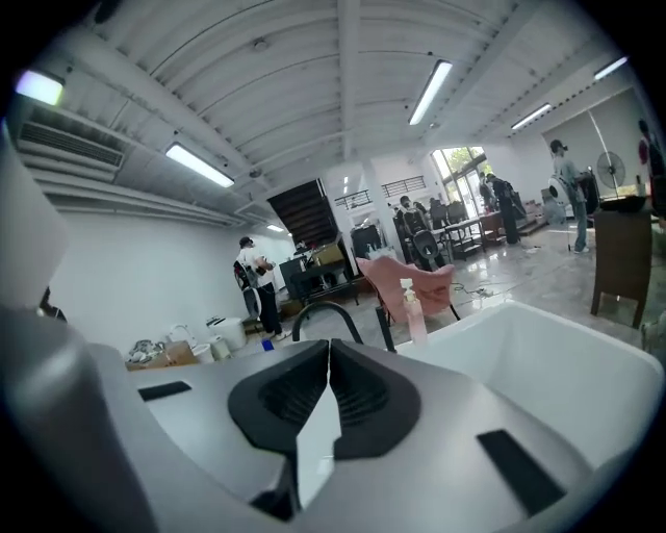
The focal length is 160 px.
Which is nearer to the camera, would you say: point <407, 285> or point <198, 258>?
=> Point <407, 285>
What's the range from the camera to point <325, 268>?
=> About 281 cm
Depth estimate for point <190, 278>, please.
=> About 213 cm
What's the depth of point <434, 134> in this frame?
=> About 231 cm
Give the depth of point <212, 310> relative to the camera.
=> About 239 cm
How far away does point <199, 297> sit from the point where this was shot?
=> About 219 cm
